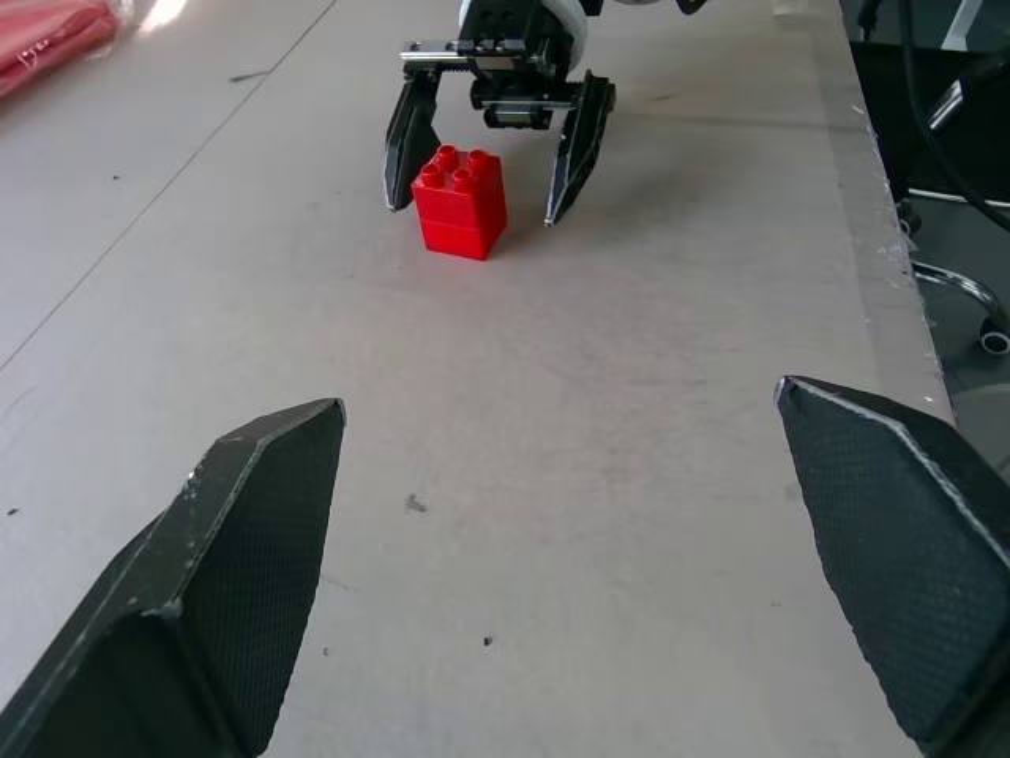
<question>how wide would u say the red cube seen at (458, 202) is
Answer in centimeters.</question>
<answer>approximately 4.0 centimetres</answer>
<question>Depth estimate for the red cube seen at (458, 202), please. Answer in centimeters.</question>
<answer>approximately 27.6 centimetres</answer>
